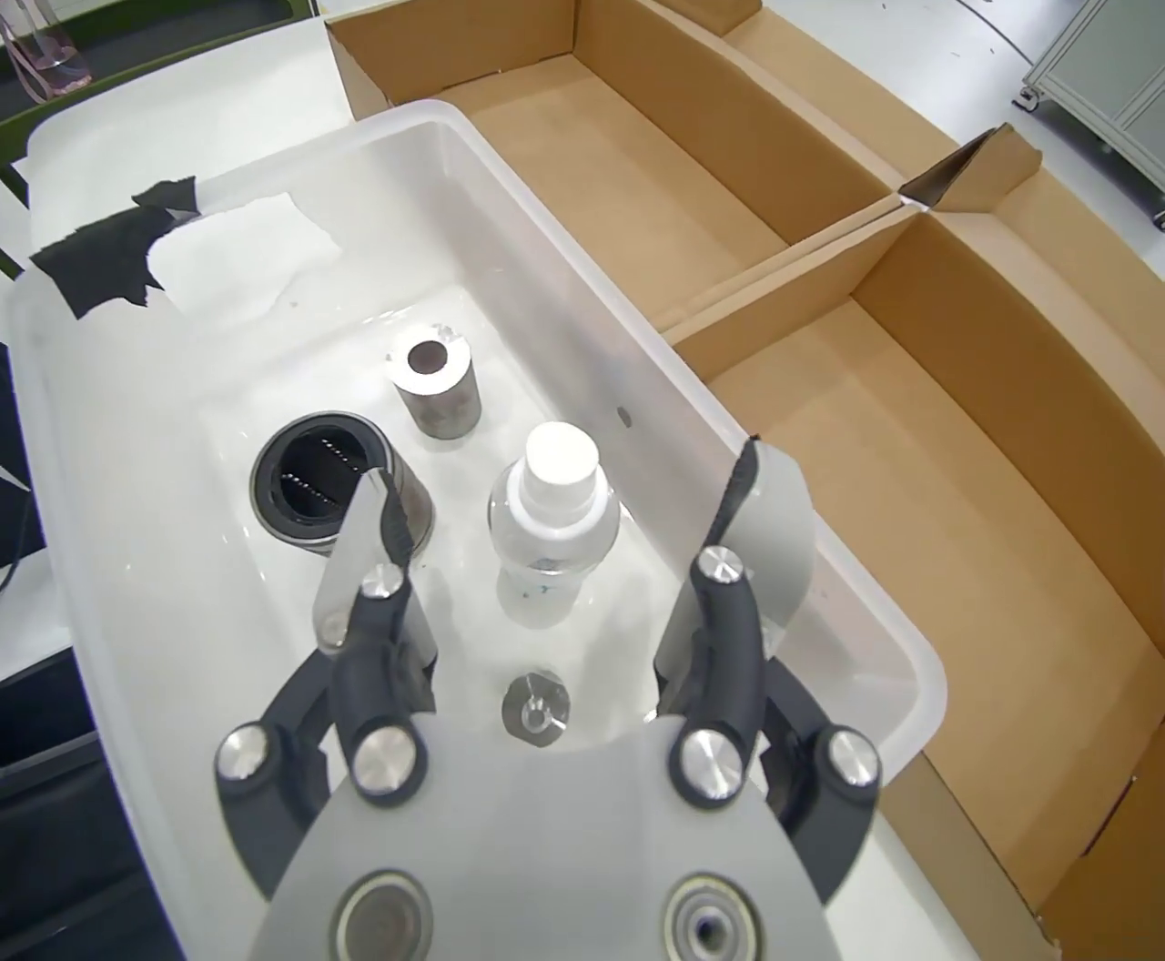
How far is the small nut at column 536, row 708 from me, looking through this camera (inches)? It's about 7.6 inches away.
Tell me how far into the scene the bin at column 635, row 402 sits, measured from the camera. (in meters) Its depth is about 0.172 meters.
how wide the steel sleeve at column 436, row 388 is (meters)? 0.034 meters or so.
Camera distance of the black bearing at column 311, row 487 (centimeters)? The depth is 17.9 centimeters.
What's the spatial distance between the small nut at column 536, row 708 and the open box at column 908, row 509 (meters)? About 0.223 meters.
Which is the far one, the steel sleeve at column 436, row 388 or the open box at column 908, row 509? The open box is more distant.
